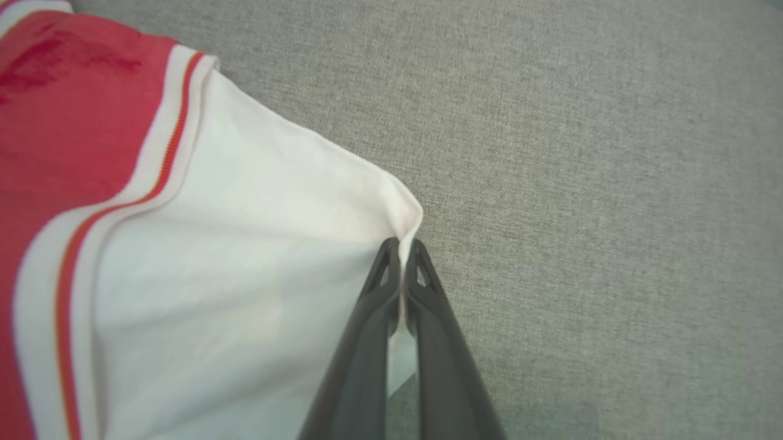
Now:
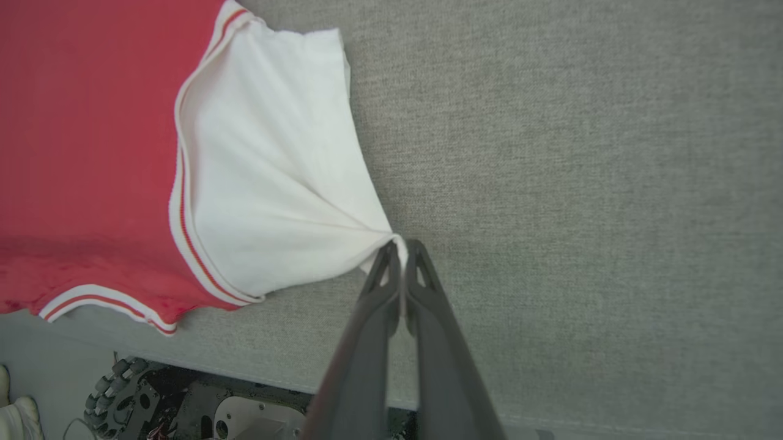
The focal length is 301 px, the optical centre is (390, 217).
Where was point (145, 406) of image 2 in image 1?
out of view
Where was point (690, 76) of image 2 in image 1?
out of view
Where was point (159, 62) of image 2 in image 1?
out of view
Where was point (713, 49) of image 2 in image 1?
out of view
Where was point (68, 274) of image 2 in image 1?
out of view
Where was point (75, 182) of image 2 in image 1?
out of view
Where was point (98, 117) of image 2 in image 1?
out of view
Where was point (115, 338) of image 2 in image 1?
out of view
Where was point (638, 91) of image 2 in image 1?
out of view
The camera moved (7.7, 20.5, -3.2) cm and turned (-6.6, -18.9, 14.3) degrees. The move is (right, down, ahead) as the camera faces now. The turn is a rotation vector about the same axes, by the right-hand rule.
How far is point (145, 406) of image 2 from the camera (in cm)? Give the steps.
Same point in image 1: out of view, so can't triangulate
Estimated depth ≈ 35.8 cm
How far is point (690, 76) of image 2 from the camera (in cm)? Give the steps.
Same point in image 1: out of view, so can't triangulate
Estimated depth ≈ 11.8 cm
